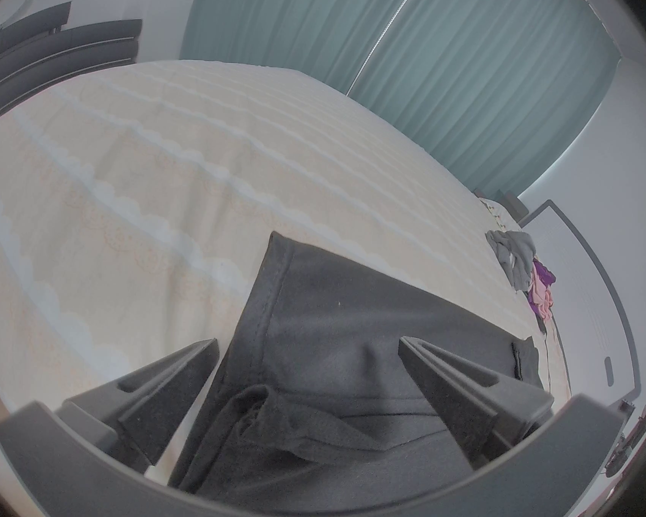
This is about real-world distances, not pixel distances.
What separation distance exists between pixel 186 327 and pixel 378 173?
0.343 m

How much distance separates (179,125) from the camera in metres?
0.153

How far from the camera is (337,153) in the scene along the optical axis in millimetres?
285

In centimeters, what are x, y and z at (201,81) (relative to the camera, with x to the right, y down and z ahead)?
(-22.6, -33.6, 24.5)

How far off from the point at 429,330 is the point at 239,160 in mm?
238

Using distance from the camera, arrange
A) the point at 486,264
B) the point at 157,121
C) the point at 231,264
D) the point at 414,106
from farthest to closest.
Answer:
the point at 414,106
the point at 486,264
the point at 157,121
the point at 231,264

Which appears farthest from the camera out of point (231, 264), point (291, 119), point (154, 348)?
point (291, 119)

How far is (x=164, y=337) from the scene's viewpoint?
7.6 cm

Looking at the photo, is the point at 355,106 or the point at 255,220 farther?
the point at 355,106

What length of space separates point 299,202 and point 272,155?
7.4 cm

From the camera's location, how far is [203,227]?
0.117 metres

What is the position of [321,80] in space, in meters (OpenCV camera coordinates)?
(0.013, -1.276, 1.098)

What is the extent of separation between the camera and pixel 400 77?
0.975 meters

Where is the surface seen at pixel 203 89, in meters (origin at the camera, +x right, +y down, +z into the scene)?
(-0.197, -0.282, 0.225)

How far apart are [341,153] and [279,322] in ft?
0.940

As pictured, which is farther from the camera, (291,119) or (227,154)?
(291,119)

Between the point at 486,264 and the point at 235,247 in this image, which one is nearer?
the point at 235,247

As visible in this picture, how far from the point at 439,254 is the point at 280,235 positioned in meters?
0.241

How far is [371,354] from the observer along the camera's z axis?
4.64 inches

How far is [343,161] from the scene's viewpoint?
10.92 inches

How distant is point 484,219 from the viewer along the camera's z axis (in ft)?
2.493

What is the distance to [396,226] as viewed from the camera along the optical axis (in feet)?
0.801

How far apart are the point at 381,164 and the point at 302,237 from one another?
0.295 m
